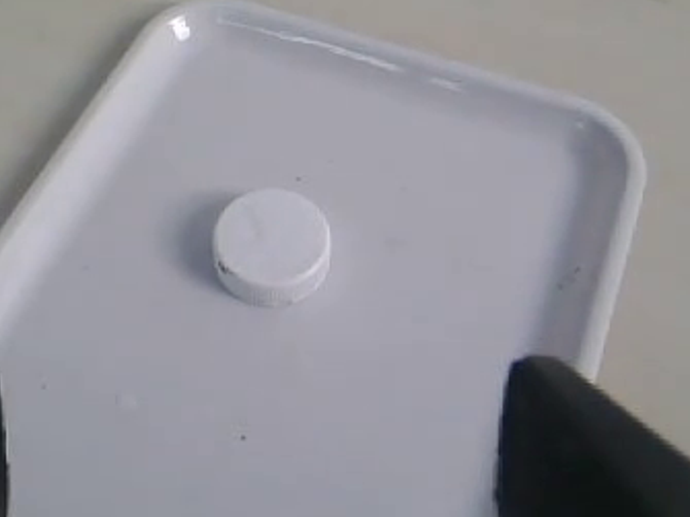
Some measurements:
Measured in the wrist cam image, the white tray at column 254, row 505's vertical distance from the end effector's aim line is 0.128 m down.
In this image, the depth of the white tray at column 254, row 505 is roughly 0.299 m.
